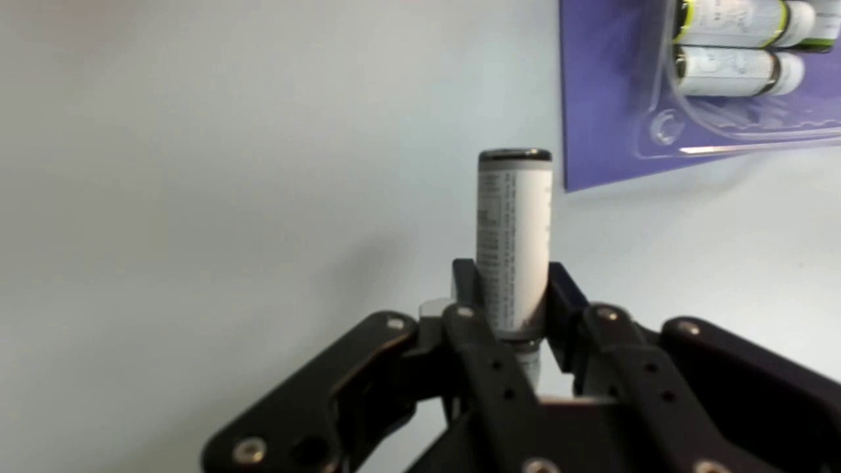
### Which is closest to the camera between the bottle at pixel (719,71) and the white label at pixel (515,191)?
the white label

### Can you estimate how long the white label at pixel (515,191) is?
approximately 0.054 m

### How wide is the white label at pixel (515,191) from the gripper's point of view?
approximately 0.022 m

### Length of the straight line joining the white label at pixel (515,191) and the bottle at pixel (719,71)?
approximately 0.148 m

